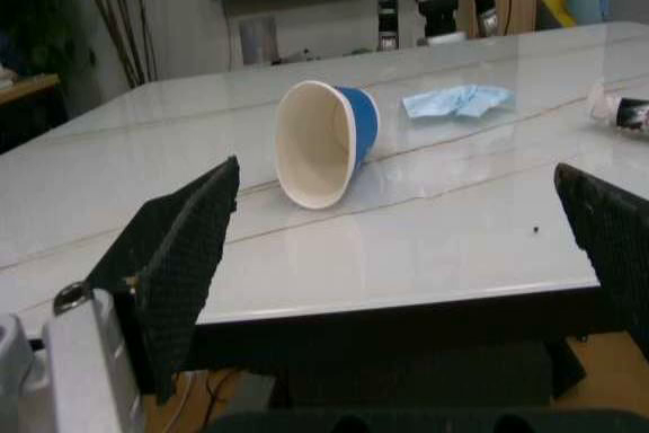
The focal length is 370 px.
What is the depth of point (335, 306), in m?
0.25
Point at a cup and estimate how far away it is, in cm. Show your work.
Pixel: (327, 133)
Endpoints: (276, 138), (367, 154)
Size in the image = sqrt((367 - 276)**2 + (154 - 138)**2) = 92 px
Actual size ~ 9.0 cm
Depth = focal length * actual size / size in the image = 370 * 9.0 / 92 = 36.2 cm
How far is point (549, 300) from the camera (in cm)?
24.1
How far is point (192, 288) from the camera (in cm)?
8.8
